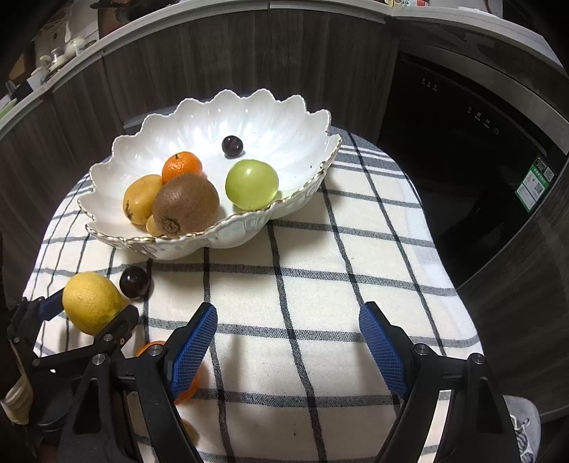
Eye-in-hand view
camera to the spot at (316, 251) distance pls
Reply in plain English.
The range from the camera to the spot at (316, 251) is 19.2 cm.
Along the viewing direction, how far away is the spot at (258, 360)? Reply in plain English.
The spot at (258, 360) appears at a camera distance of 13.9 cm.
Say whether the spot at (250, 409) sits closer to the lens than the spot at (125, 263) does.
Yes.
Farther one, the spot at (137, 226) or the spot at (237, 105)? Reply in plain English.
When the spot at (137, 226) and the spot at (237, 105) are compared by camera distance, the farther is the spot at (237, 105).
